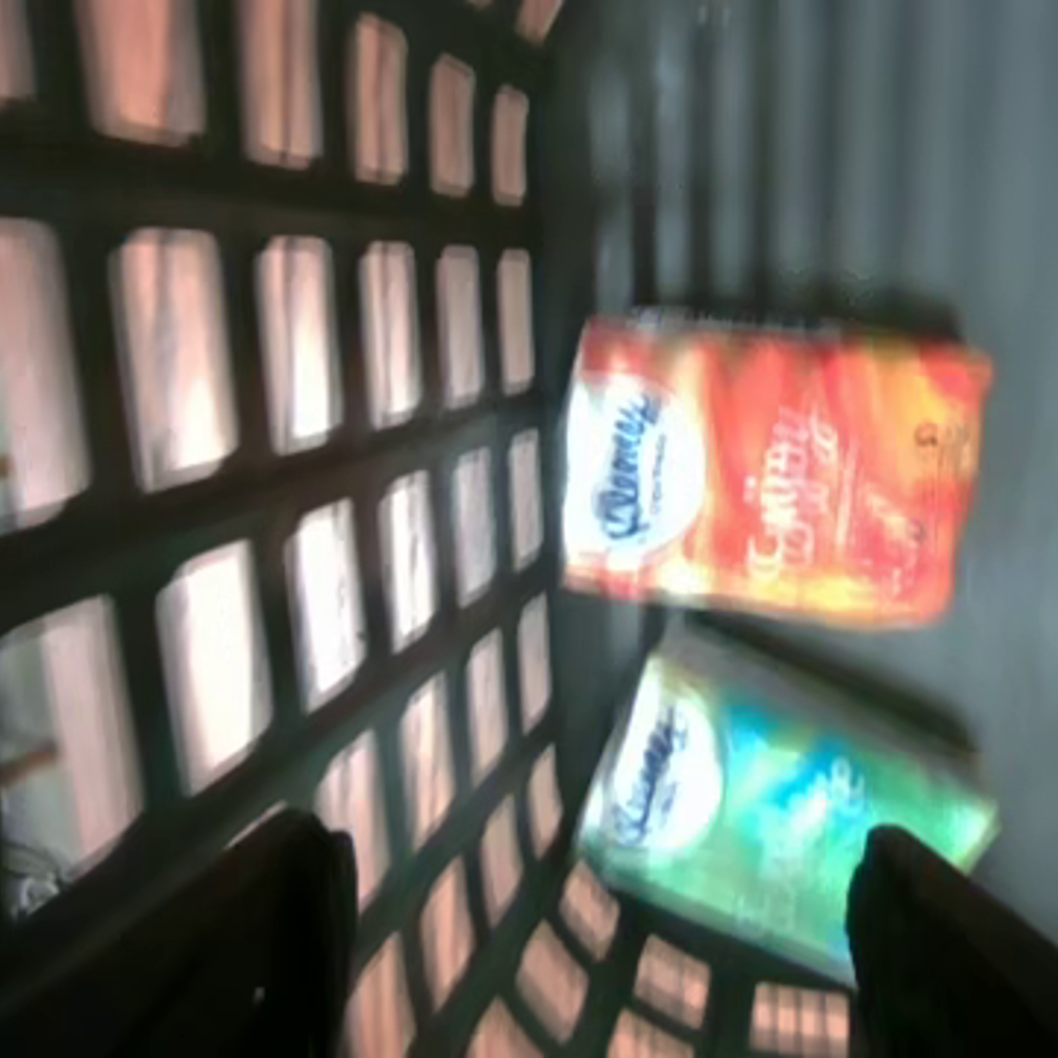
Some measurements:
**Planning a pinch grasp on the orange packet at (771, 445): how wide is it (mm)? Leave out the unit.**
52

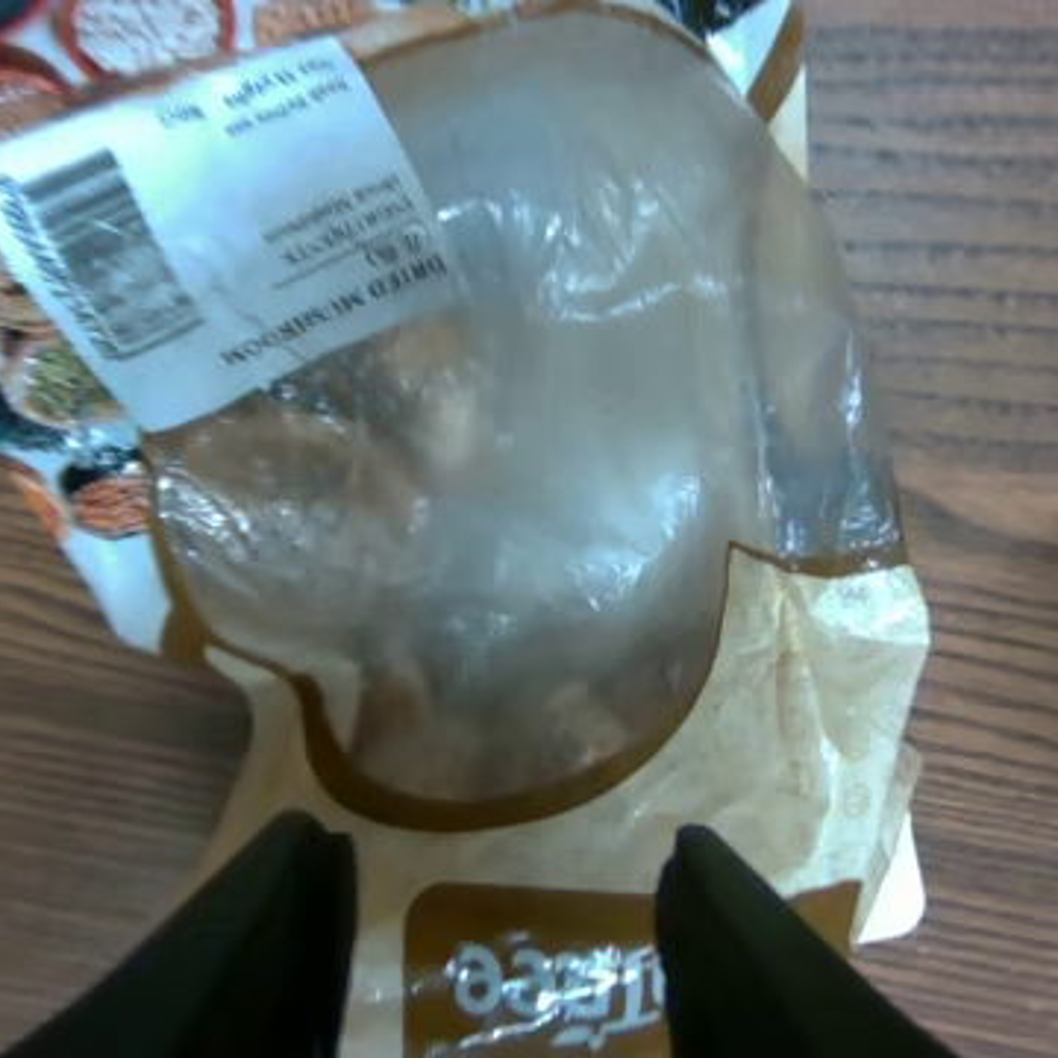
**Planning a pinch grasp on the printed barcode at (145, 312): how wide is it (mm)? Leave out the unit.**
12

